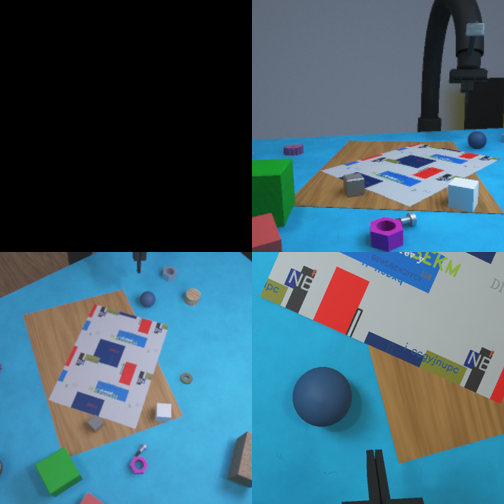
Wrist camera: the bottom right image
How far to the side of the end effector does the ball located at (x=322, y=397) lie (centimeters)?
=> 2.8 centimeters to the left
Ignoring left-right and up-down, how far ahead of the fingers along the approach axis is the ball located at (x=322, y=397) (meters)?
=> 0.063 meters
